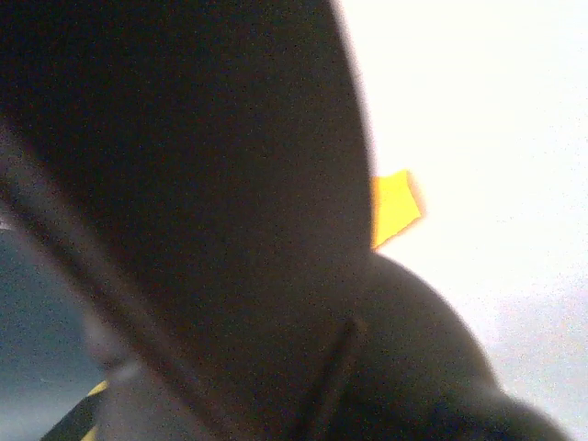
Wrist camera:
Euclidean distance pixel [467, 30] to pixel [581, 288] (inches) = 5.3
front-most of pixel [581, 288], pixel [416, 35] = pixel [581, 288]
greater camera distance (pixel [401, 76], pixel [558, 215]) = pixel [401, 76]
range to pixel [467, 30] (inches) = 7.2
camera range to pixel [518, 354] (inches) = 6.0
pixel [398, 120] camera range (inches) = 8.1
